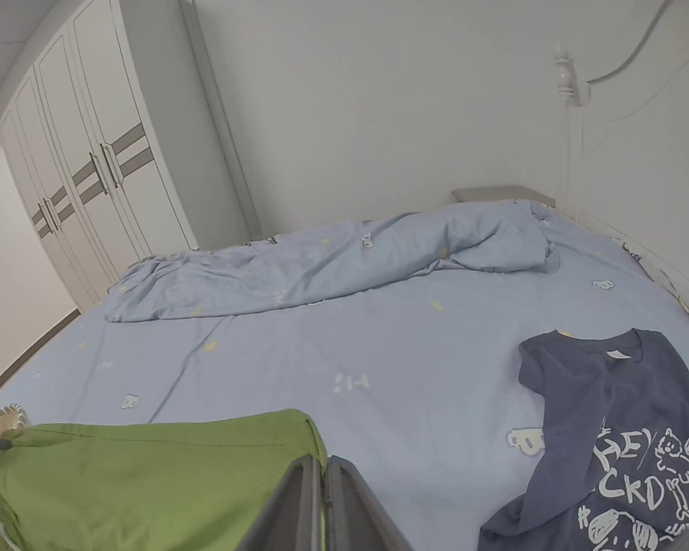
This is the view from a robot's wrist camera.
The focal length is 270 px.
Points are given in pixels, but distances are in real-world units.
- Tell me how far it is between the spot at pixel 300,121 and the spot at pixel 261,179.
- about 0.39 meters
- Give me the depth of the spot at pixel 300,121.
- about 1.32 meters
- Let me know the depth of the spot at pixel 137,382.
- about 0.40 meters
